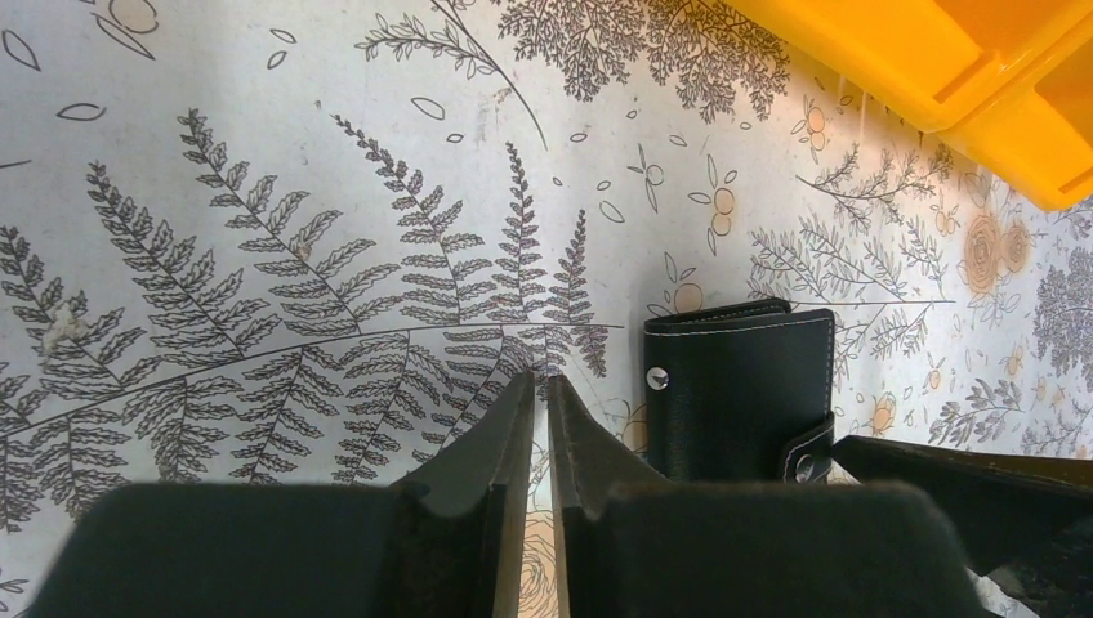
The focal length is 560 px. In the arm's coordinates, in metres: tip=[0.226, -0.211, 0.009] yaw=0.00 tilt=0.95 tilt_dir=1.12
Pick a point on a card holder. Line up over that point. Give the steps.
Card holder: at (737, 359)
Spot straight below the gripper: (529, 381)
Offset right in the image ≈ 0.064 m
Offset up in the image ≈ 0.004 m
Image right, in the arm's axes = (cos(yaw), sin(yaw)) = (cos(0.00), sin(0.00)) = (1.000, 0.000)
Image up, in the arm's axes = (-sin(yaw), cos(yaw)) = (0.000, 1.000)
Move = offset right * image right + offset up * image up = 0.064 * (1.000, 0.000) + 0.004 * (0.000, 1.000) = (0.064, 0.004) m
Target = tip + move = (0.226, -0.211) + (0.064, 0.004) = (0.290, -0.207) m
Length of the move = sqrt(0.064^2 + 0.004^2) = 0.064 m
Already lined up (within 0.02 m)? 0.064 >= 0.02, so no
